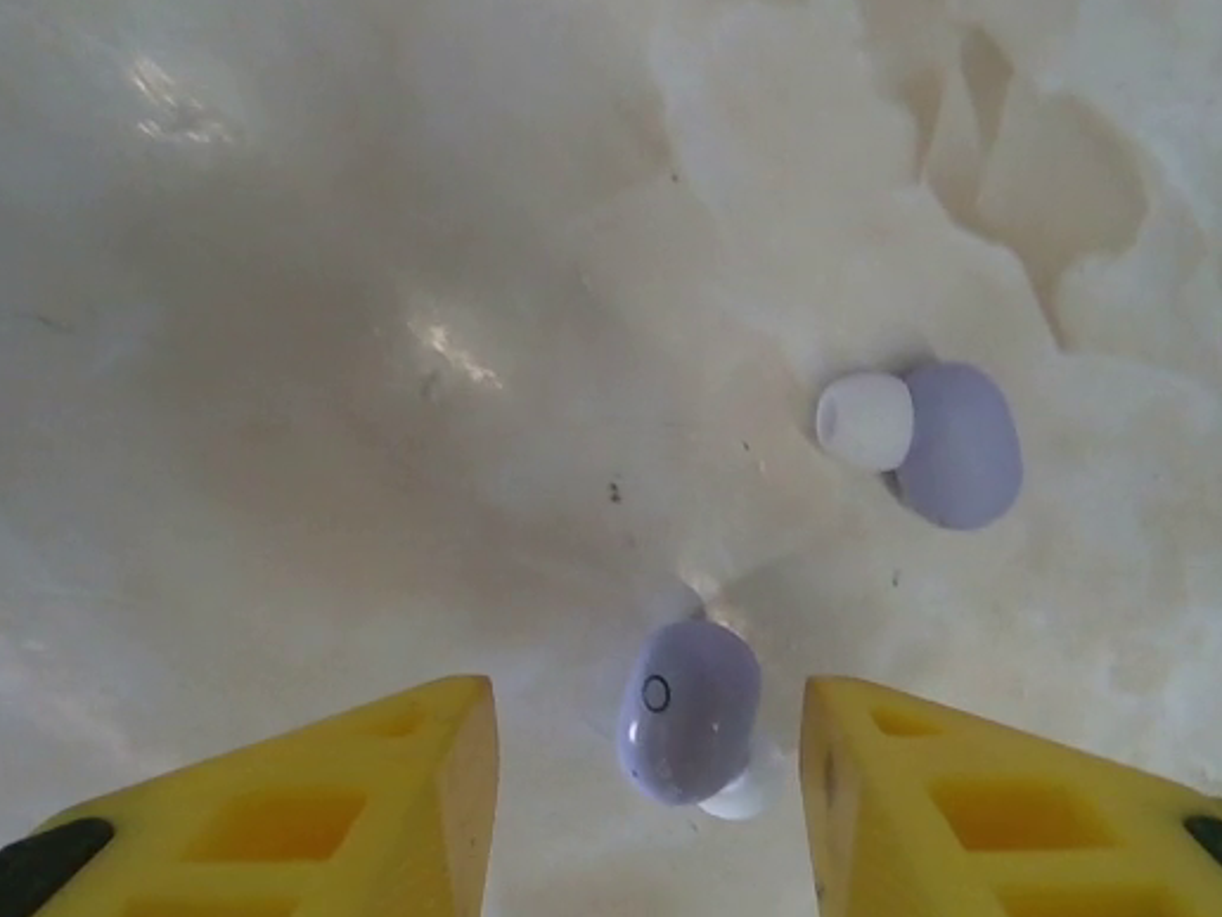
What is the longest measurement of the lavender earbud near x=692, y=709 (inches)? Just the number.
0.9

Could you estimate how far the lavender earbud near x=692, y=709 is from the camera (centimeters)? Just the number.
10.8

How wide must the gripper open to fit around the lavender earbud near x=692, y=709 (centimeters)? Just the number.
1.6

